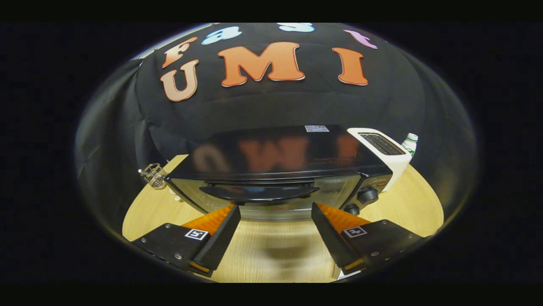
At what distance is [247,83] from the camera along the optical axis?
1.488ft

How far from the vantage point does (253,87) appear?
464 mm

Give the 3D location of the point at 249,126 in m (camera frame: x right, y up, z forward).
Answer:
(-0.111, 0.161, 0.579)

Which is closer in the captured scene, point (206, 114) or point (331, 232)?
point (331, 232)

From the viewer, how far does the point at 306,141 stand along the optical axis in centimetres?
25.2

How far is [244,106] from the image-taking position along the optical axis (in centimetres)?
52.3

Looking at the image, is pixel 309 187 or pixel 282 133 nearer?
pixel 309 187

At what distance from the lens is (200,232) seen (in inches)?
2.89

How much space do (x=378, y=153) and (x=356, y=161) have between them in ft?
0.529

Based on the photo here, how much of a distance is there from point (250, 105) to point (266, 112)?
2.80 inches

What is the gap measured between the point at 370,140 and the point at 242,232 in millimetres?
450

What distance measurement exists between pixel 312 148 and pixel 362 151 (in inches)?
3.53

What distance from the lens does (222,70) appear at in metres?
0.418

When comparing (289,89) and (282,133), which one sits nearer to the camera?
(282,133)

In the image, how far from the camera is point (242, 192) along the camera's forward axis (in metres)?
0.153

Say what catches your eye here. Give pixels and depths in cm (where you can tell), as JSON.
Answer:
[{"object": "toaster oven", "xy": [280, 170], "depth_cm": 17.8}, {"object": "dark bar handle", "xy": [261, 192], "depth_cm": 15.2}, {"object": "white toaster", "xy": [384, 153], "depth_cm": 27.5}, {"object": "little wire holder", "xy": [154, 175]}, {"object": "small bottle", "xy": [410, 142]}]

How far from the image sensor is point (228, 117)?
563mm

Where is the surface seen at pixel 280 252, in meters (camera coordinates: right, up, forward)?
(0.011, -0.225, 0.226)
